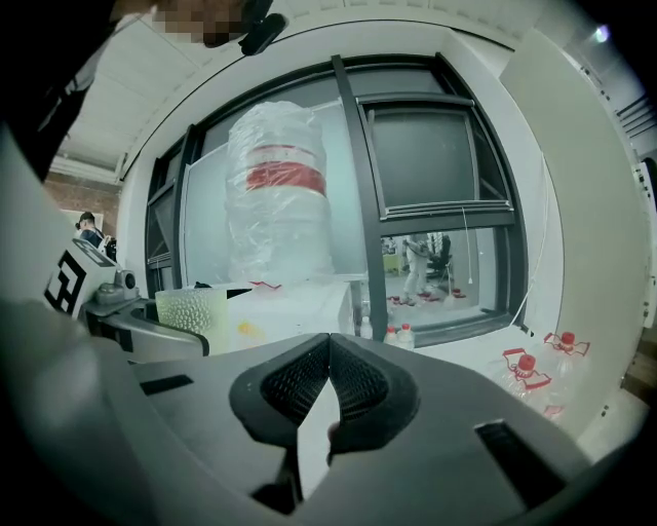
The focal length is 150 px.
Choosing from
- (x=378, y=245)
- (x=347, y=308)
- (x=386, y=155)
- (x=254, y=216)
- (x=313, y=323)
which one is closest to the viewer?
(x=313, y=323)

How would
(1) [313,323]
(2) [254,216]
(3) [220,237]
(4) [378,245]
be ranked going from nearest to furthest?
(1) [313,323], (2) [254,216], (4) [378,245], (3) [220,237]

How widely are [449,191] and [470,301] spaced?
86.2cm

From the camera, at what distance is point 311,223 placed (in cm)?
30.9

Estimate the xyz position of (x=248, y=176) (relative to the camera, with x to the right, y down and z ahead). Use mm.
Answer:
(-164, -167, 272)

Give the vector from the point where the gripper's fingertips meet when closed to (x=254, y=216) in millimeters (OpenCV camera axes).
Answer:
(-135, -132, 161)

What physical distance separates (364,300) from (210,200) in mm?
1447

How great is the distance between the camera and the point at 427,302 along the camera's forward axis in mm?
976

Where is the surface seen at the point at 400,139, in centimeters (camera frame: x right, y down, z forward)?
(46.7, -78.7, 82.1)

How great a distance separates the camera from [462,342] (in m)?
0.65

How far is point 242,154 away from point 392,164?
89.0cm

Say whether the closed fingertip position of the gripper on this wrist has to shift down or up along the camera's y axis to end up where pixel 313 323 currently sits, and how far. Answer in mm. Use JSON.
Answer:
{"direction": "down", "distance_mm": 44}

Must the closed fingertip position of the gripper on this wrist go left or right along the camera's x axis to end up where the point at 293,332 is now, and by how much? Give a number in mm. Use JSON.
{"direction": "left", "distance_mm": 51}

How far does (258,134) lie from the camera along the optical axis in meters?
0.26

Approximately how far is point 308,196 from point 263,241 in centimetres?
13.0

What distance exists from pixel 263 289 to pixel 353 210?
27.29 inches

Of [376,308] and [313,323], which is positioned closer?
[313,323]

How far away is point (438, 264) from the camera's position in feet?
3.15

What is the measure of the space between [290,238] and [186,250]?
5.240 feet

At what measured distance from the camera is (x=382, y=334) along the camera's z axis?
0.73m

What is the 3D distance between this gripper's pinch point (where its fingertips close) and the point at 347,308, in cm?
24.2

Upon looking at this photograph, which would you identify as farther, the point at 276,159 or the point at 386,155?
the point at 386,155

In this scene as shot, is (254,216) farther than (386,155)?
No

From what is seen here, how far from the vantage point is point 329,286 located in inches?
15.26

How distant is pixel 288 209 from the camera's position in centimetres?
27.7

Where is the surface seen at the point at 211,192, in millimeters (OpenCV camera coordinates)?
(-1017, -568, 1088)

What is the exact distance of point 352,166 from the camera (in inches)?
33.15
